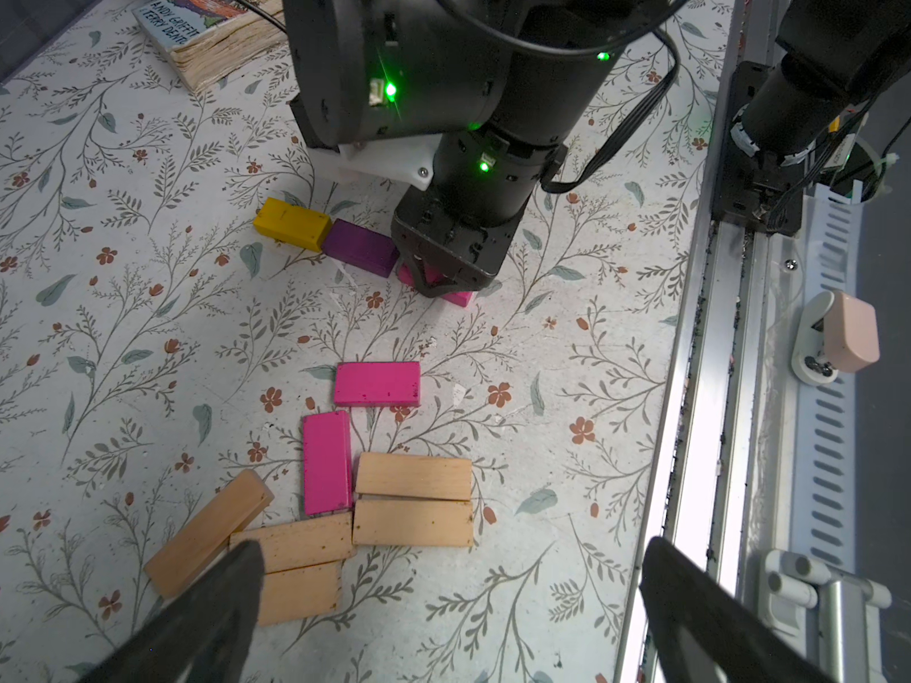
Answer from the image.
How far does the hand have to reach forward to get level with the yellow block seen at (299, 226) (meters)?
0.264 m
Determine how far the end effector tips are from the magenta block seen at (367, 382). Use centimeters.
18.8 cm
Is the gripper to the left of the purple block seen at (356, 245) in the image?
no
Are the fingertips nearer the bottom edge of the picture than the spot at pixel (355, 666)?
no
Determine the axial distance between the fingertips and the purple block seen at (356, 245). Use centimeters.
25.0 cm
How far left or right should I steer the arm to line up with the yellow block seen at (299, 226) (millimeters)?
125 mm to the left
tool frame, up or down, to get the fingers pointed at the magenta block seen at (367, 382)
down
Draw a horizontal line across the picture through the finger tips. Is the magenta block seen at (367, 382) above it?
yes
